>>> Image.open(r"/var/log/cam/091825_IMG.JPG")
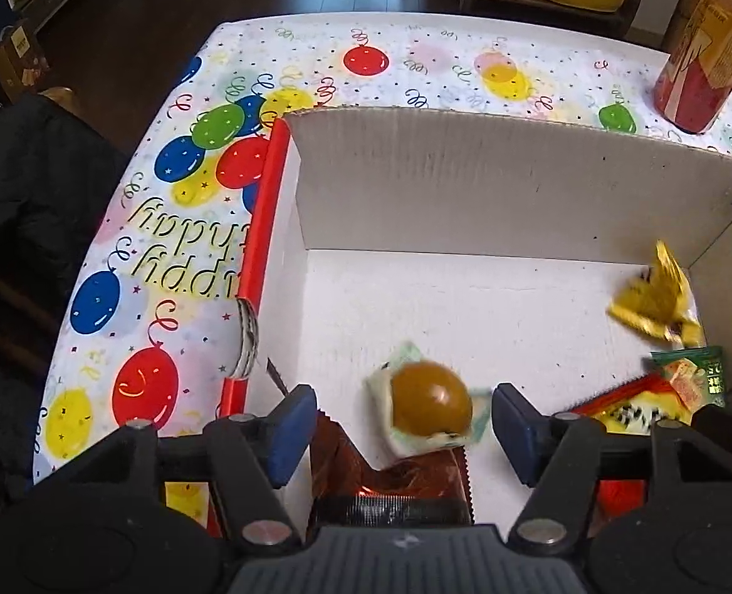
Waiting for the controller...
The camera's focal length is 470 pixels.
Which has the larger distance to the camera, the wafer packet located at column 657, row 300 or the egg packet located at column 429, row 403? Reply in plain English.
Checking the wafer packet located at column 657, row 300 against the egg packet located at column 429, row 403, the farther from the camera turns out to be the wafer packet.
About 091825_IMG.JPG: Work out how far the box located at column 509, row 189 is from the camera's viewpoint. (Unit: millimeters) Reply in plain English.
Along the camera's viewing axis, the box located at column 509, row 189 is 236 millimeters out.
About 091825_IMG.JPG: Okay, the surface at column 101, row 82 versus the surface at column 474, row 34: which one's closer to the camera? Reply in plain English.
Looking at the surface at column 101, row 82 and the surface at column 474, row 34, what sits nearer the lens is the surface at column 474, row 34.
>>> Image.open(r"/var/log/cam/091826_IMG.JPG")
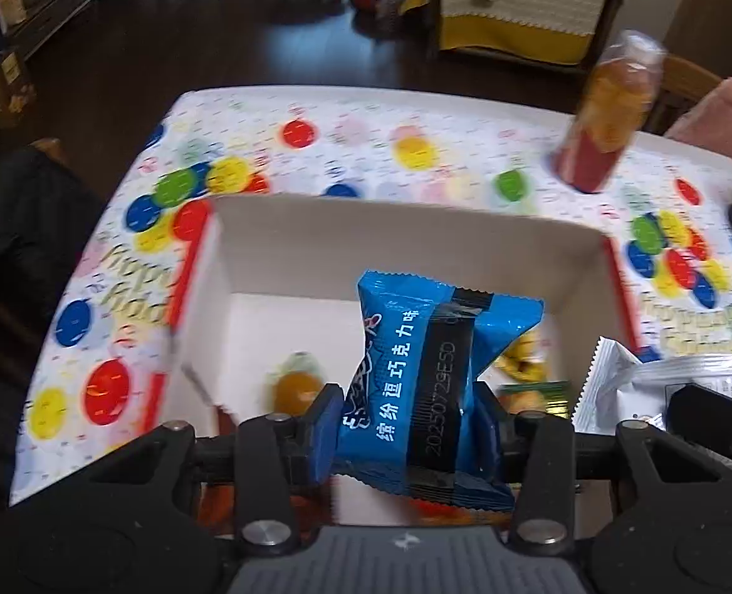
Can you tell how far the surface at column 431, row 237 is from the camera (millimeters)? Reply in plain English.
The camera's distance to the surface at column 431, row 237 comes out to 314 millimeters.
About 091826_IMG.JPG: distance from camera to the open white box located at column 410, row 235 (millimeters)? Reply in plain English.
The open white box located at column 410, row 235 is at a depth of 314 millimeters.
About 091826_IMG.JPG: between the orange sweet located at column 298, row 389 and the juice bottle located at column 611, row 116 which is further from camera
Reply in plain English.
Between the orange sweet located at column 298, row 389 and the juice bottle located at column 611, row 116, the object deeper in the scene is the juice bottle.
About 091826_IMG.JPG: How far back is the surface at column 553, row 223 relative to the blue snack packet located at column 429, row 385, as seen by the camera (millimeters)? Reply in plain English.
From the viewpoint, the surface at column 553, row 223 is farther than the blue snack packet located at column 429, row 385 by approximately 165 millimeters.
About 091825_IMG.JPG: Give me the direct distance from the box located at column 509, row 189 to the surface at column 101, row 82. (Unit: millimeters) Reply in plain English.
In the real scene, the box located at column 509, row 189 and the surface at column 101, row 82 are separated by 1902 millimeters, point to point.
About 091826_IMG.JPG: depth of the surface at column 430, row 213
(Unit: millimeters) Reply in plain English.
Along the camera's viewing axis, the surface at column 430, row 213 is 297 millimeters out.
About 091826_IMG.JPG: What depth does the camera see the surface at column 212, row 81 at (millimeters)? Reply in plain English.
The camera's distance to the surface at column 212, row 81 comes out to 1766 millimeters.
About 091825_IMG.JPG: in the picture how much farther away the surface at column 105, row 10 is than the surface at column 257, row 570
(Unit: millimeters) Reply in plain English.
The surface at column 105, row 10 is farther from the camera than the surface at column 257, row 570 by 1781 millimeters.
